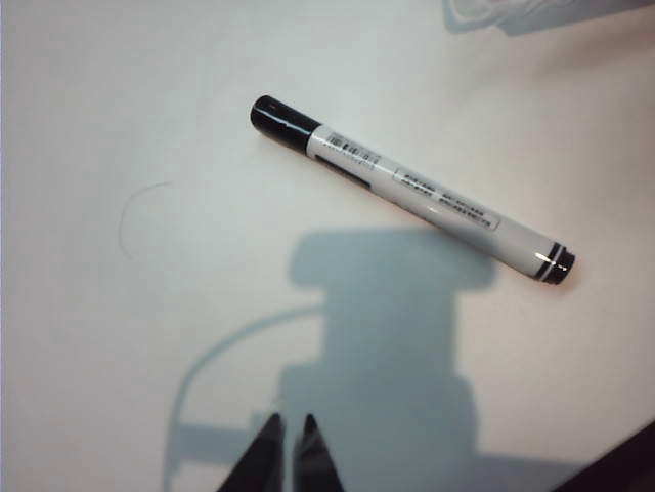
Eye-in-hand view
What's the grasp width for the loose marker at (409,189)? -> 1.4cm
What is the real-world size of the loose marker at (409,189) at its longest? -> 14.2cm
How far into the scene is the loose marker at (409,189), counting from the camera? -> 18.1cm
